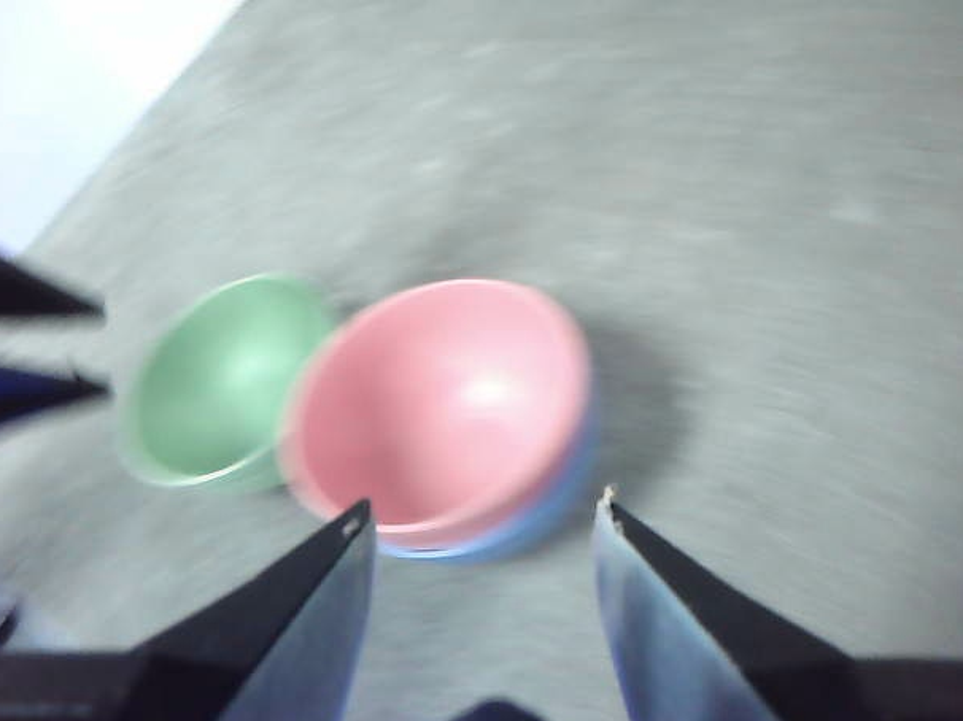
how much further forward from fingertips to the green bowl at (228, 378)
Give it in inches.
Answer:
13.9 in
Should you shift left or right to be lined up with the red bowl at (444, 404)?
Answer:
left
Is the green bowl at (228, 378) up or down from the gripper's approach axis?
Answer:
down
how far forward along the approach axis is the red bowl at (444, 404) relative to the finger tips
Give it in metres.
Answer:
0.265 m
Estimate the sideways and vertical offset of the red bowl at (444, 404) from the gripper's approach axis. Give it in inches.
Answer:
left: 0.9 in and down: 3.6 in
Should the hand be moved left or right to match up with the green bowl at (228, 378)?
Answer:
left
